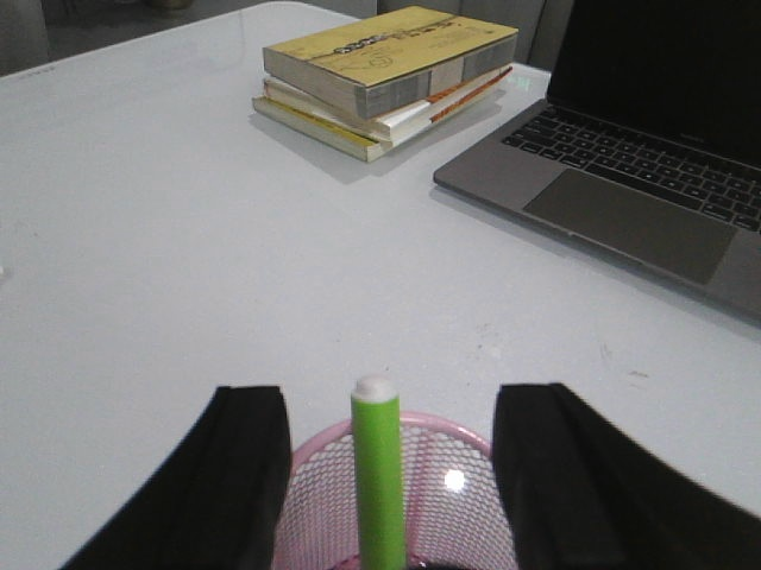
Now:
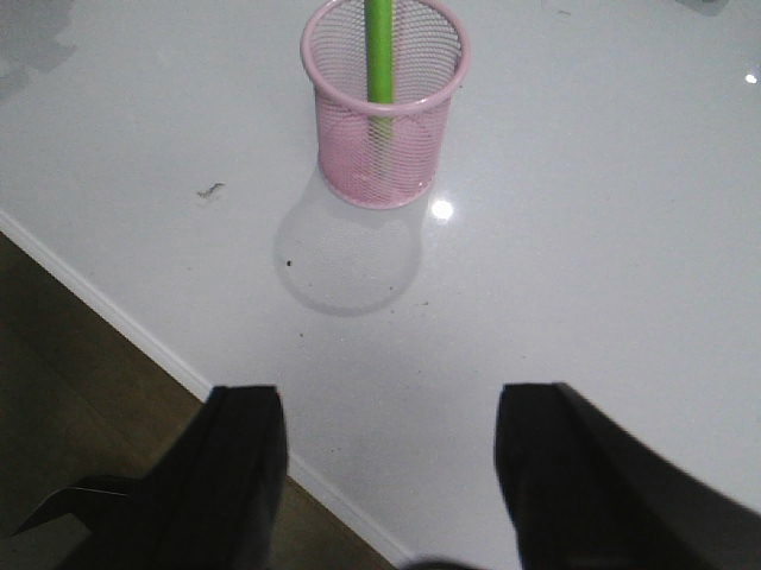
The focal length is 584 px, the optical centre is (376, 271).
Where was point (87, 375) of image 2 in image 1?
out of view
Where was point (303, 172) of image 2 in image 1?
out of view
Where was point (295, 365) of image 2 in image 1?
out of view
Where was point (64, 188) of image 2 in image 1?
out of view
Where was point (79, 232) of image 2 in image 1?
out of view
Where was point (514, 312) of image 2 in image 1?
out of view
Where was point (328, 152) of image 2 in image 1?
out of view
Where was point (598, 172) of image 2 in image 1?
out of view
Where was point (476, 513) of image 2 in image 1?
out of view
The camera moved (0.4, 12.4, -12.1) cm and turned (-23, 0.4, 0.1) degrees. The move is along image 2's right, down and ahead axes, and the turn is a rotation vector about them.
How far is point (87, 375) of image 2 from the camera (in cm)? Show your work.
In image 1: out of view, so can't triangulate
Estimated depth ≈ 106.6 cm
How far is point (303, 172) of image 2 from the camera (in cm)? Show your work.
In image 1: out of view, so can't triangulate
Estimated depth ≈ 39.2 cm
